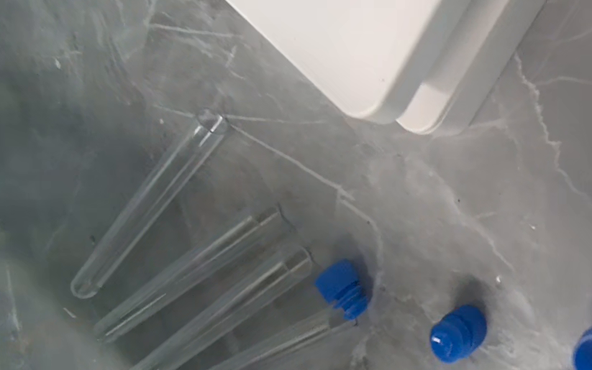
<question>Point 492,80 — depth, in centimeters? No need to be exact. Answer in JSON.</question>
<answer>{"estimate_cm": 15}</answer>
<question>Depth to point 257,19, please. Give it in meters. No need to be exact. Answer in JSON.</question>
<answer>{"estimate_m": 0.16}</answer>
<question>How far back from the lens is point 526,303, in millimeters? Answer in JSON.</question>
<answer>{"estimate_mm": 149}</answer>
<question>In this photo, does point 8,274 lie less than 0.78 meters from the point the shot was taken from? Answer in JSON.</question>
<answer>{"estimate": true}</answer>
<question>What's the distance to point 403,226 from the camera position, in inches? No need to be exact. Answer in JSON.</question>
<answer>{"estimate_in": 7}</answer>
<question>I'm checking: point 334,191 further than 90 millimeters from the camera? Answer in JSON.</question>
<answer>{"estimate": true}</answer>
